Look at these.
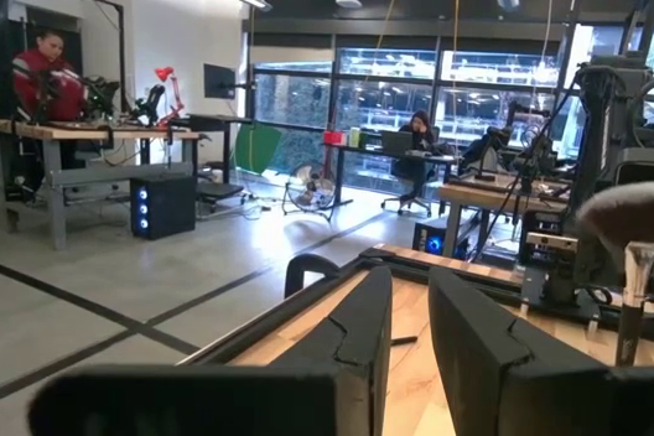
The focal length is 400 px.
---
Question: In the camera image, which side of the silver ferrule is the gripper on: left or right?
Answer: Left

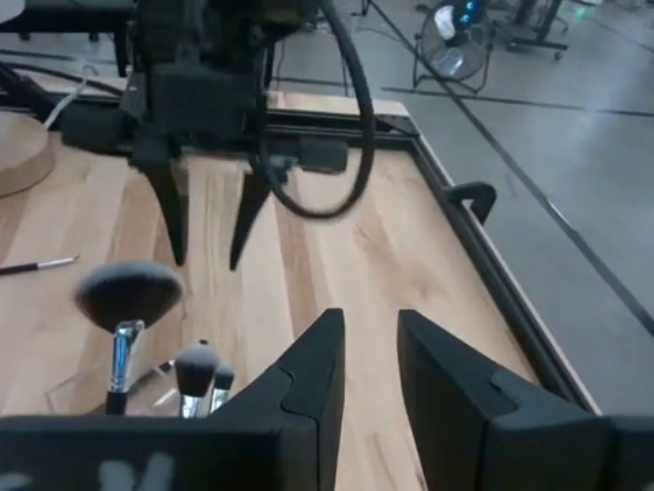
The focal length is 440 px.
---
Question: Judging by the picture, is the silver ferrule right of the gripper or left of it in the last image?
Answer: Left

